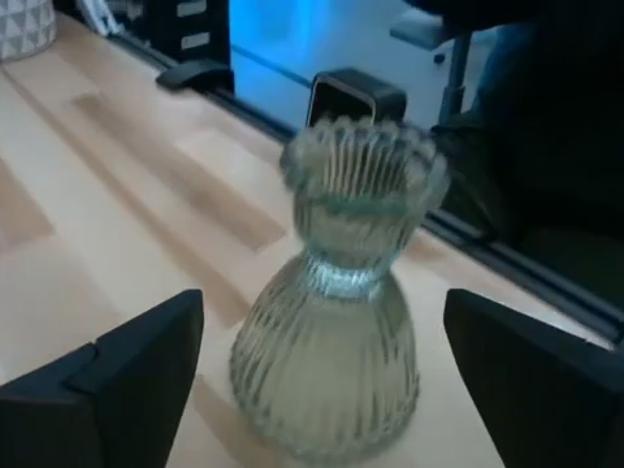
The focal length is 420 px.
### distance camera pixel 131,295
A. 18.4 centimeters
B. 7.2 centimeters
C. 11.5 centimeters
A

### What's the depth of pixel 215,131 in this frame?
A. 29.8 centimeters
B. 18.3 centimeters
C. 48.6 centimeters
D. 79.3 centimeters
A

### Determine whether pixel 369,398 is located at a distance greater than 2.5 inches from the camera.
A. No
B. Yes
B

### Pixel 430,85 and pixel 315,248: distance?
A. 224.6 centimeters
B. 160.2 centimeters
A

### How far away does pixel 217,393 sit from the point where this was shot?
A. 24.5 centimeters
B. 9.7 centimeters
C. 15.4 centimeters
C

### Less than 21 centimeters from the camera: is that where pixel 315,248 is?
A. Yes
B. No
A

